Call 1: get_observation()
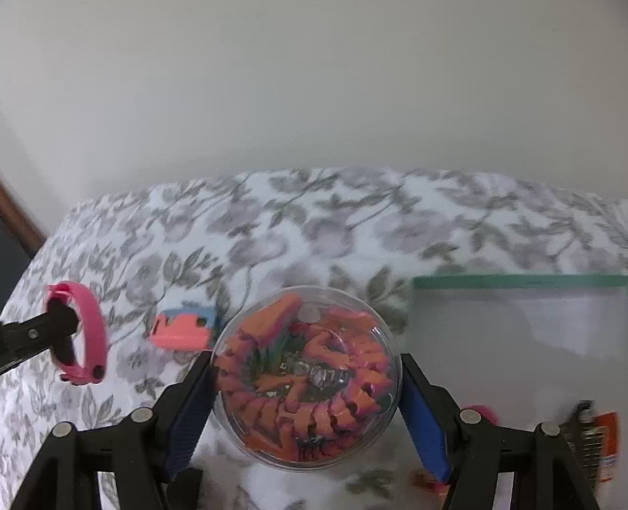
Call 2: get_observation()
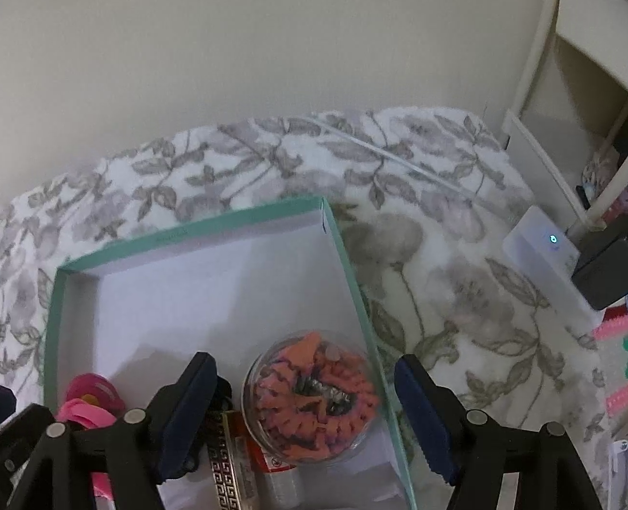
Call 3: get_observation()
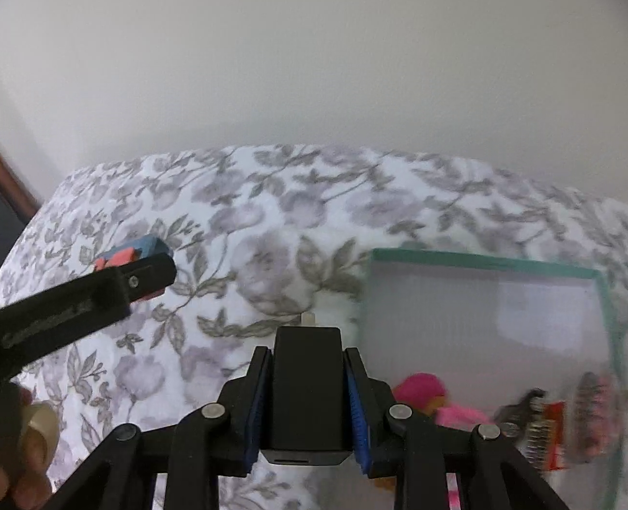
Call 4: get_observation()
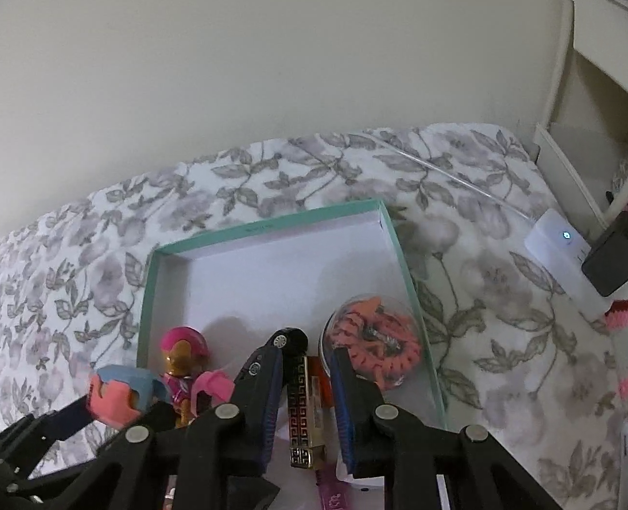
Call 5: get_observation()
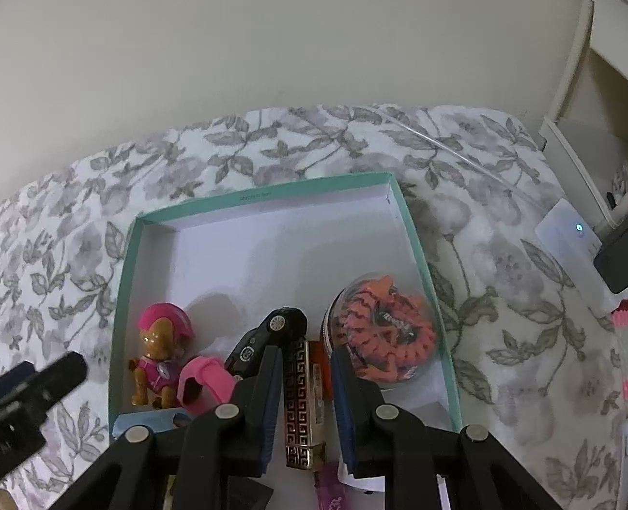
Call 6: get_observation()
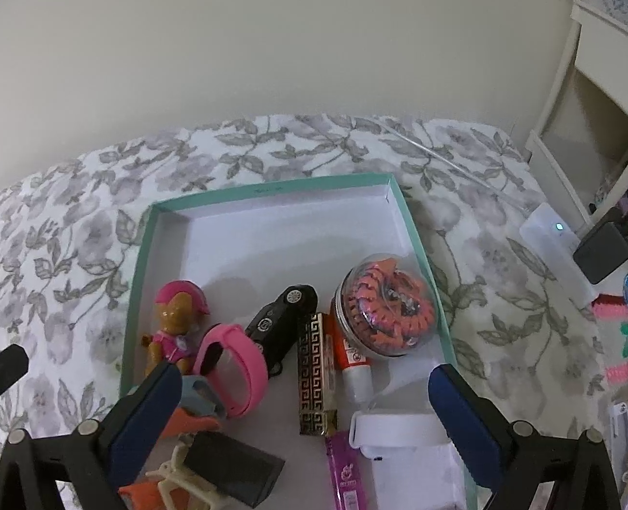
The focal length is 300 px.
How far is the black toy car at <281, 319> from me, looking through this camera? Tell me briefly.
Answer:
It's roughly 0.188 m from the lens.
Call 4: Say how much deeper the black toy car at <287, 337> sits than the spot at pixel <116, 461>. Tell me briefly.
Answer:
The black toy car at <287, 337> is farther by 0.152 m.
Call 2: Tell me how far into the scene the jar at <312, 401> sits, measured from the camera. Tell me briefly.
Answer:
I'd say 0.124 m.
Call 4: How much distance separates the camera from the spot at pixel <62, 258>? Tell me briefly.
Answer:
Depth: 0.353 m.
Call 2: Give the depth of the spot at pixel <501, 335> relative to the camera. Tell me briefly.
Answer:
About 0.181 m.
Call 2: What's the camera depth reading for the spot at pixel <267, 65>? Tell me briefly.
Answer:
Approximately 0.279 m.
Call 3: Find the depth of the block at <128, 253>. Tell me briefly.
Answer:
Depth: 0.153 m.
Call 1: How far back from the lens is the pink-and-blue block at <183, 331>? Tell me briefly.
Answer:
It's about 0.240 m away.
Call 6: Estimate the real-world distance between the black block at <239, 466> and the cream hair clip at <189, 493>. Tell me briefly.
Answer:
I'd say 0.038 m.
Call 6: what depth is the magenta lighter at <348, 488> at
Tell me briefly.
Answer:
It's about 0.144 m away.
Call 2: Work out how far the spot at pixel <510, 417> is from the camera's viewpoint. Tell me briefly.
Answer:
Estimated at 0.149 m.
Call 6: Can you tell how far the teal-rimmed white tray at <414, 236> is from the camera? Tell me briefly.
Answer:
Roughly 0.233 m.
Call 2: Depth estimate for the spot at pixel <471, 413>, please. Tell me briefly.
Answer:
Roughly 0.068 m.
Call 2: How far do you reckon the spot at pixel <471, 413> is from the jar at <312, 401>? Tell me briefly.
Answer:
approx 0.076 m
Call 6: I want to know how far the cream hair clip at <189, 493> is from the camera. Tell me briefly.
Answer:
0.118 m.
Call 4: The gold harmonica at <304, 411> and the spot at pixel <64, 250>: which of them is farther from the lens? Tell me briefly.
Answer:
That's the spot at pixel <64, 250>.
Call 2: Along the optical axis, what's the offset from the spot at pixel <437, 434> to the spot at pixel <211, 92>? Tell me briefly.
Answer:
0.226 m, approximately.
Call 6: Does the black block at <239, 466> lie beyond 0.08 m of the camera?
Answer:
Yes
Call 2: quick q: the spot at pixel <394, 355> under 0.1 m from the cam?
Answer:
No
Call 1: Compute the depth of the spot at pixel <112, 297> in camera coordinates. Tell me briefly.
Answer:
It's about 0.323 m away.
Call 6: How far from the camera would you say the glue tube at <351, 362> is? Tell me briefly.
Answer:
I'd say 0.182 m.
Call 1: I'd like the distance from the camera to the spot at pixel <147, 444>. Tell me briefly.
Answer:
Estimated at 0.059 m.
